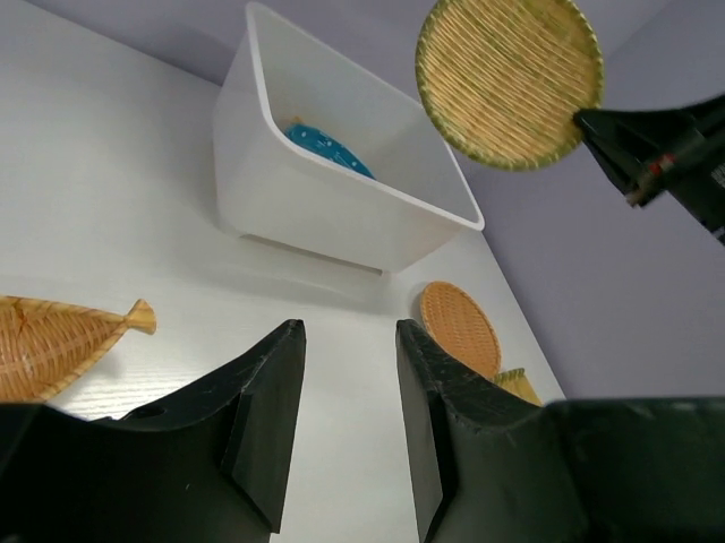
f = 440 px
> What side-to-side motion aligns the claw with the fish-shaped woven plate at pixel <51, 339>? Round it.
0.23 m left
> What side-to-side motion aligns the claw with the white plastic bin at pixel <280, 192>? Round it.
0.08 m left
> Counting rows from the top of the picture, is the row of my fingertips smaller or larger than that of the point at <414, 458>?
smaller
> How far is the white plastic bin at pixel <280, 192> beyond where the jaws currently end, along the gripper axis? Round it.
0.29 m
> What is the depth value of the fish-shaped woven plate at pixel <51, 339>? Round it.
0.33 m
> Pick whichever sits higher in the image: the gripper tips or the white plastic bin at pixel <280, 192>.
the white plastic bin at pixel <280, 192>
